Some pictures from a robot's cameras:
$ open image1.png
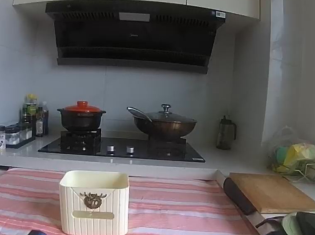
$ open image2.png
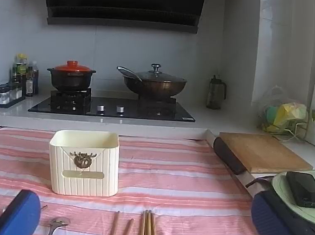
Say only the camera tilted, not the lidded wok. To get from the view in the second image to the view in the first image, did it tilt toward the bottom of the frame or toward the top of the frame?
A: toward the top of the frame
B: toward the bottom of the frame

A: toward the top of the frame

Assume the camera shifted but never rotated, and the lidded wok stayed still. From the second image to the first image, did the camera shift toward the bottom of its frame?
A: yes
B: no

B: no

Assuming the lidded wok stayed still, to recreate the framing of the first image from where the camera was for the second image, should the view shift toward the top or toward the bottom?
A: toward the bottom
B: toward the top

B: toward the top

